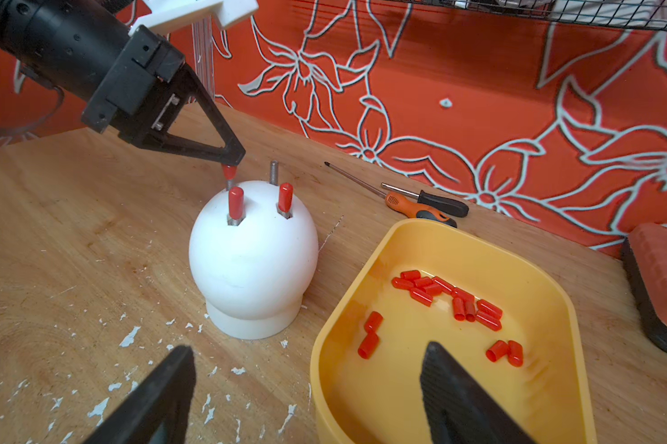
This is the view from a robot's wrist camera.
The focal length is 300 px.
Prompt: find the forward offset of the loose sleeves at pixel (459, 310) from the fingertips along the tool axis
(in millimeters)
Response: Approximately 170 mm.

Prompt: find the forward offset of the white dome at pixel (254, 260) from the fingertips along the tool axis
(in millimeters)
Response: Approximately 126 mm.

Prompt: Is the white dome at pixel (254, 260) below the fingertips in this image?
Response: No.

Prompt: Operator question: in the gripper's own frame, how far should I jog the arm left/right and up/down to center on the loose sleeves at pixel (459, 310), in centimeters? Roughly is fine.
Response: Go 16 cm to the right and 16 cm down.

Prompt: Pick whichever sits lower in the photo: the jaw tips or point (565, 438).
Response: In the photo, point (565, 438) appears lower than the jaw tips.

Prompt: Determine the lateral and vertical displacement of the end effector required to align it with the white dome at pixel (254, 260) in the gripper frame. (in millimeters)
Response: Aligning the claw with the white dome at pixel (254, 260) in the gripper frame takes 44 mm to the left and 66 mm down.

